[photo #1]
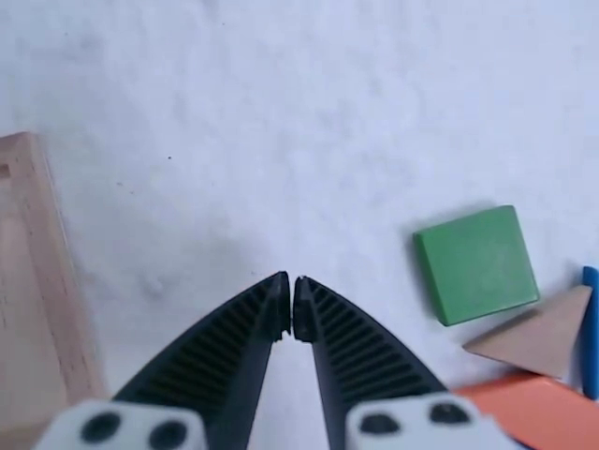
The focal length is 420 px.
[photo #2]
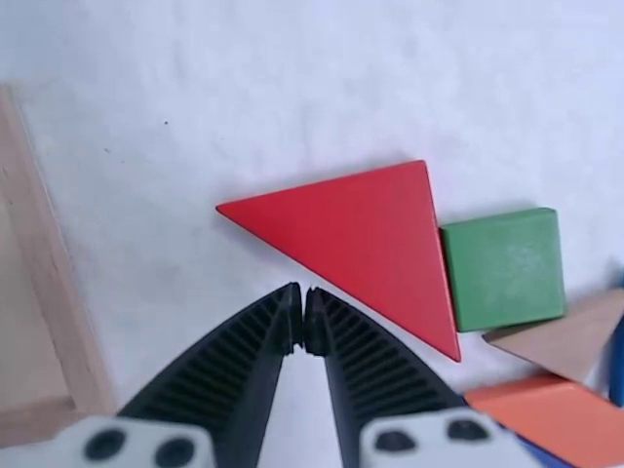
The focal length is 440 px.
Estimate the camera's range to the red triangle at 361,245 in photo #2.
roughly 0.15 meters
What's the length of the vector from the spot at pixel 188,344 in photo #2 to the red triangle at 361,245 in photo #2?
roughly 0.08 meters
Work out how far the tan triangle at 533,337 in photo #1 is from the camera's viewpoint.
roughly 0.16 meters
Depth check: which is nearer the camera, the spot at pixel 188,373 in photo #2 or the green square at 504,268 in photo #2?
the spot at pixel 188,373 in photo #2
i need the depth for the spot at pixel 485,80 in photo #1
roughly 0.17 meters
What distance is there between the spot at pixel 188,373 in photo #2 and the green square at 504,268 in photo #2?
roughly 0.11 meters
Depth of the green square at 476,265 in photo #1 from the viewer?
roughly 0.16 meters
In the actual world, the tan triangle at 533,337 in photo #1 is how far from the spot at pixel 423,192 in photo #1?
roughly 0.07 meters
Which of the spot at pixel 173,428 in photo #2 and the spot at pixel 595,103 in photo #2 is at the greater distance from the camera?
the spot at pixel 595,103 in photo #2
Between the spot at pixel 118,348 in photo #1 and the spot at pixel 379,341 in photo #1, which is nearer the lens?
the spot at pixel 379,341 in photo #1
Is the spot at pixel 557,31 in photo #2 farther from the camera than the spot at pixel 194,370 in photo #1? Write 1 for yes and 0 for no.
1
